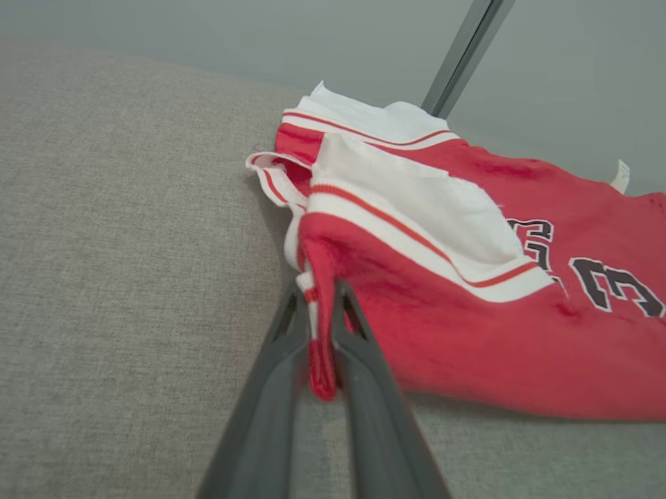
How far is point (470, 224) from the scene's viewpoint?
16.5 cm

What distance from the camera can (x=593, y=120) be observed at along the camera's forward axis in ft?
2.21

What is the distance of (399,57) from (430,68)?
0.06 meters

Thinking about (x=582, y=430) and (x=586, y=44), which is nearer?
(x=582, y=430)

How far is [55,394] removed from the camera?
12.1cm

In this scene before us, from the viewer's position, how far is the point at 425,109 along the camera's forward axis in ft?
2.11

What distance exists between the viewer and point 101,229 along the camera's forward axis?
0.17 meters

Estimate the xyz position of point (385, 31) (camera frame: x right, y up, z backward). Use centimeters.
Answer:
(8.2, 34.2, -52.9)

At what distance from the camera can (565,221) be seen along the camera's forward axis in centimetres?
26.7

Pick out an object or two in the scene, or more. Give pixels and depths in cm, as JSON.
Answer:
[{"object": "garment", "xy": [508, 339], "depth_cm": 15.1}]

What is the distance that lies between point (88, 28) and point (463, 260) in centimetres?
62.3

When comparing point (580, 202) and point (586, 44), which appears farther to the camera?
point (586, 44)

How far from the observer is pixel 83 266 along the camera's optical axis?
0.15 meters

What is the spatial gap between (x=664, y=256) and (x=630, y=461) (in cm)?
19.7

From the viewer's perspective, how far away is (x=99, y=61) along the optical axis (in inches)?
11.01

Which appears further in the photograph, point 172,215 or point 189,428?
point 172,215

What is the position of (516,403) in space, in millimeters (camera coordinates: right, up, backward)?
(78, -66, -147)

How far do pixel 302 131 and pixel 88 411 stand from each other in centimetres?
20.4
